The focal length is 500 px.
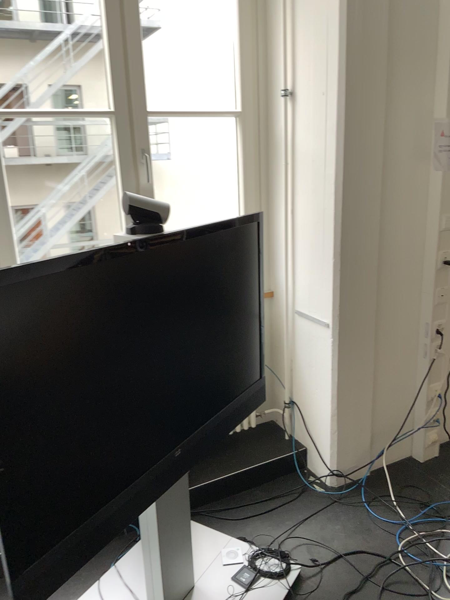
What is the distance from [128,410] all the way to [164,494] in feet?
1.37

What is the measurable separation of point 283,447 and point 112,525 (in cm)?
138

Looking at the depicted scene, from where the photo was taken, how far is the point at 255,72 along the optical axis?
2451mm

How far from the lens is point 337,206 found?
2.15m

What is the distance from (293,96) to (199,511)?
6.41ft

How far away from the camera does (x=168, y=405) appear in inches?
64.5

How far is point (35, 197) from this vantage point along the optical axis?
2.11m

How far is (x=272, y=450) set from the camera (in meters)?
2.65

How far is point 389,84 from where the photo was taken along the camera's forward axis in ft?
7.05

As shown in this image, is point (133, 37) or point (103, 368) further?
point (133, 37)

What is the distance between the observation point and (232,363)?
1.96m

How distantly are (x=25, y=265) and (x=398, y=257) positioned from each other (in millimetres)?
1803

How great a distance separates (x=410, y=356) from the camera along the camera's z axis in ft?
8.45

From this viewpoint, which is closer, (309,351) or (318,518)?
(318,518)

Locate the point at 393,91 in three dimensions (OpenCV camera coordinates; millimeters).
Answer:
(738, -878, 2178)

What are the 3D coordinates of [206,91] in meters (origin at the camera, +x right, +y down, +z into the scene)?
(-0.10, -1.15, 2.85)

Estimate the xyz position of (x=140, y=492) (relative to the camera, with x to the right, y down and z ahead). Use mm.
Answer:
(-255, 607, 1531)

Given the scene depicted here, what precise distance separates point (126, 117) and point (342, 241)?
3.56 ft

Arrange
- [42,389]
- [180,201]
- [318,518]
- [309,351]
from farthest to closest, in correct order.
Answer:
[180,201] → [309,351] → [318,518] → [42,389]

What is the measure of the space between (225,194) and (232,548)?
194 centimetres

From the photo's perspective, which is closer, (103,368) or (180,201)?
(103,368)

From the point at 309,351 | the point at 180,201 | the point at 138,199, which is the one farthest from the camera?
the point at 180,201

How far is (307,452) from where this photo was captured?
2668mm
